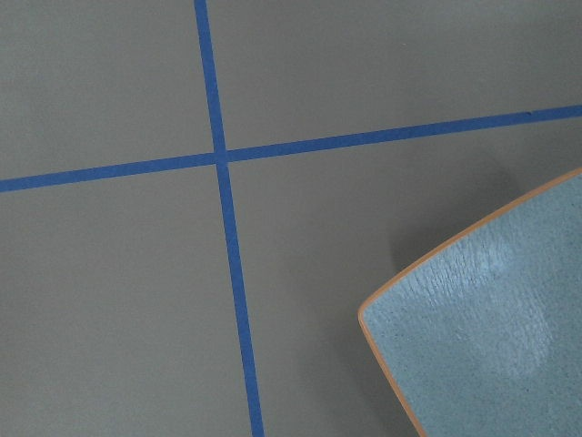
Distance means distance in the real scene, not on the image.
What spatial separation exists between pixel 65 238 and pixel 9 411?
6.06 inches

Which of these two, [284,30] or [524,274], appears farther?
[284,30]

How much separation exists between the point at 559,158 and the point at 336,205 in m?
0.197

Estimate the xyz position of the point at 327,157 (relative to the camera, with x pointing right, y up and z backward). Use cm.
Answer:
(3.1, 5.3, -35.8)

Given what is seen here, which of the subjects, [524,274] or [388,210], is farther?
[388,210]

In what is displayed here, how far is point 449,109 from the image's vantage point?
36.1cm

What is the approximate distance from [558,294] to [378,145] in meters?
0.178

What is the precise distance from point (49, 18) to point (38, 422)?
0.339m

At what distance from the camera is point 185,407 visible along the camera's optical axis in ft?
1.169

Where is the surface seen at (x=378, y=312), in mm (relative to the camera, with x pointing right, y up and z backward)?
(61, -64, -294)

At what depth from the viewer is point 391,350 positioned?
299mm

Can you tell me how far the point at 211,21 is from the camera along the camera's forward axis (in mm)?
355

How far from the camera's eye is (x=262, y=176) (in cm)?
35.7

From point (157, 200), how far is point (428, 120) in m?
0.240

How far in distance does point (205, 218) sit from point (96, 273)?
0.334 ft

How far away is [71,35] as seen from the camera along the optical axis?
352 millimetres

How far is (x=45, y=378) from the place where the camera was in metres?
0.353

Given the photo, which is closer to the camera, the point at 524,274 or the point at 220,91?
the point at 524,274

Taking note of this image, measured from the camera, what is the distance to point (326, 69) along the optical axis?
1.174ft

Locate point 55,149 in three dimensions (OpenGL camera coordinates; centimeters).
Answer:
(-19.6, 5.9, -35.2)

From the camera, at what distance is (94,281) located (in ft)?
1.159
